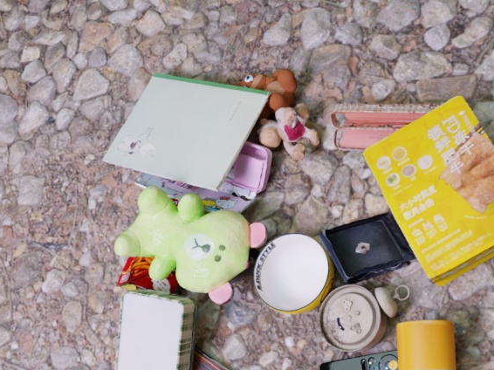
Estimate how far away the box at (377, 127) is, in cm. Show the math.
Edges: (324, 116), (422, 116)
True span ≈ 14.5 cm
Span in the image = 422 - 324 = 98 px
Focal length ≈ 800 px
Depth = focal length · true span / span in the image = 800 · 14.5 / 98 = 118.4 cm
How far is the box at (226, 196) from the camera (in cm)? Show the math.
Edges: (137, 186), (267, 148)
True span ≈ 21.6 cm
Span in the image = √((267 - 137)² + (186 - 148)²) = 135 px
Depth = focal length · true span / span in the image = 800 · 21.6 / 135 = 128.0 cm
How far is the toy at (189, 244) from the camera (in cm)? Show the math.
Edges: (140, 193), (261, 246)
True span ≈ 19.6 cm
Span in the image = √((261 - 140)² + (246 - 193)²) = 132 px
Depth = focal length · true span / span in the image = 800 · 19.6 / 132 = 118.8 cm
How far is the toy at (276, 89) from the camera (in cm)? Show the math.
Edges: (236, 84), (295, 103)
True span ≈ 10.0 cm
Span in the image = √((295 - 236)² + (103 - 84)²) = 62 px
Depth = focal length · true span / span in the image = 800 · 10.0 / 62 = 129.0 cm
